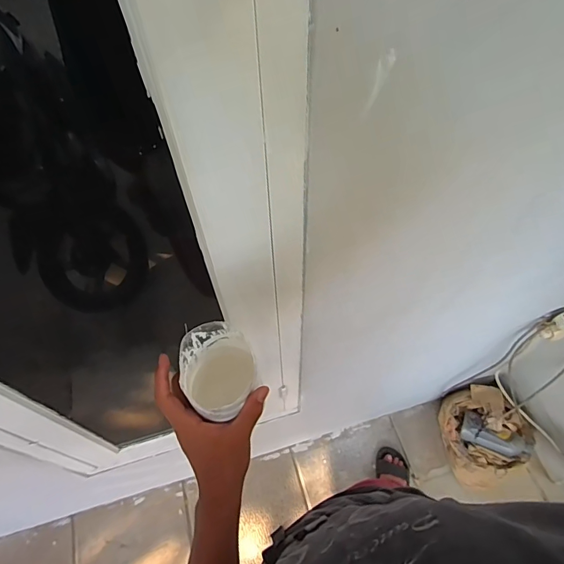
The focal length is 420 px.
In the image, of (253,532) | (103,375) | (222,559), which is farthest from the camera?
(103,375)

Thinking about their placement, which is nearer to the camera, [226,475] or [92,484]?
[226,475]

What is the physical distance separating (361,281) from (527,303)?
514mm

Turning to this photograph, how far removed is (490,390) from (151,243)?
1.595 meters

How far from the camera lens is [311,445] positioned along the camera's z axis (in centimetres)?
164.6

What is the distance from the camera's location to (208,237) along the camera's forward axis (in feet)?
1.605

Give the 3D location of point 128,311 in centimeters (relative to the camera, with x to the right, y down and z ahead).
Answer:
(-73.9, 14.3, 201.7)

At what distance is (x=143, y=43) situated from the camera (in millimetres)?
298

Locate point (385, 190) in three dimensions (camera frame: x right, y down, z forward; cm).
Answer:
(31.1, -27.2, 124.4)

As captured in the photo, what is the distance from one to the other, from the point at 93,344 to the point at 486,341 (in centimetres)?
161.3

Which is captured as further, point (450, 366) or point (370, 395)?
point (370, 395)

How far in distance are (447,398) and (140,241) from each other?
4.978 feet

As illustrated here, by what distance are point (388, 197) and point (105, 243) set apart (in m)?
1.274

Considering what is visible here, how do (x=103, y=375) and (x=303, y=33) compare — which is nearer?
(x=303, y=33)

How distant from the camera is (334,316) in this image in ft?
5.231

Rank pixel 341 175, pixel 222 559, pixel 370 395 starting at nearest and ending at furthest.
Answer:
pixel 222 559, pixel 341 175, pixel 370 395

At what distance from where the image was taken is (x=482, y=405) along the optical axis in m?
1.497

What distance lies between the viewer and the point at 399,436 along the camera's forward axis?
1.644 metres

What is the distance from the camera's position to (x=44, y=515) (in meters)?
1.528

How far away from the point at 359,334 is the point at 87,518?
119.6 cm

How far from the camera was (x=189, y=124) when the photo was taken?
358 mm

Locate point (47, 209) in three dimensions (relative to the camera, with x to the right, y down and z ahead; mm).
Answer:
(-930, -287, 1660)

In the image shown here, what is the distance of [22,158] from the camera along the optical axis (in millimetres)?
1539
